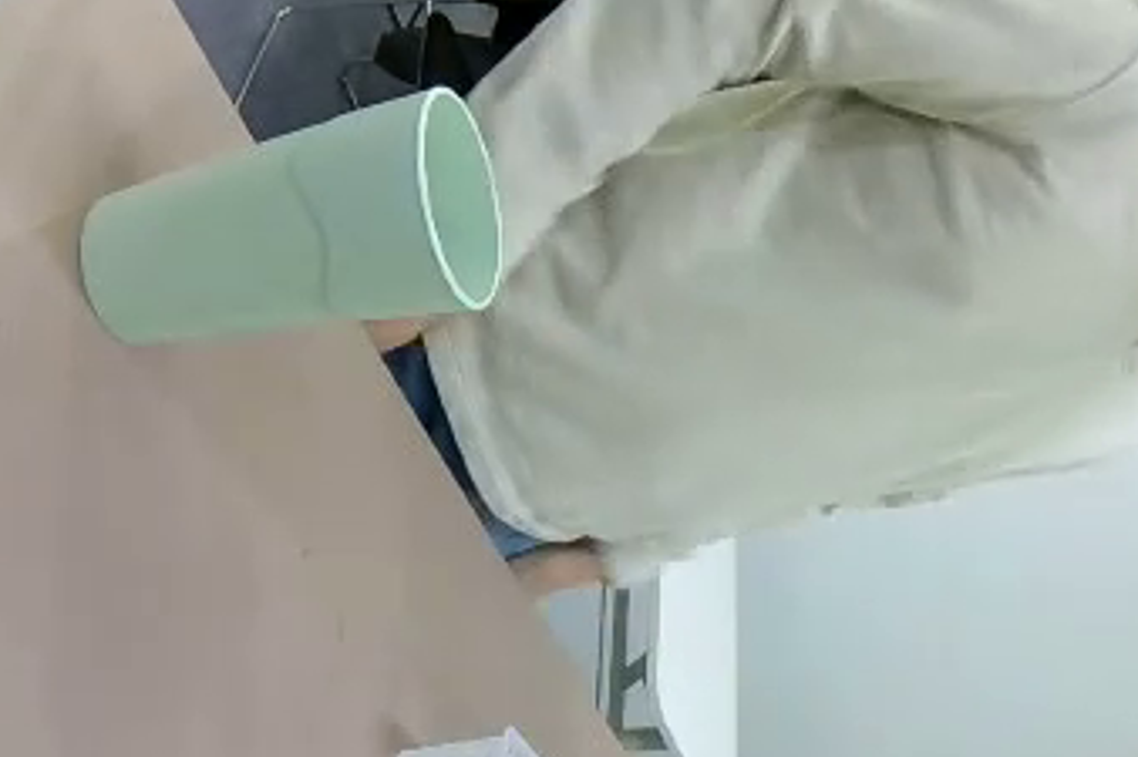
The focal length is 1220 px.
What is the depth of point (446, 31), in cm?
229.8
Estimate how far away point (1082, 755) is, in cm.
349.5
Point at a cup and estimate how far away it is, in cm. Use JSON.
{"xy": [304, 220], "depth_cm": 43.4}
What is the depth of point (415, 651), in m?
0.768
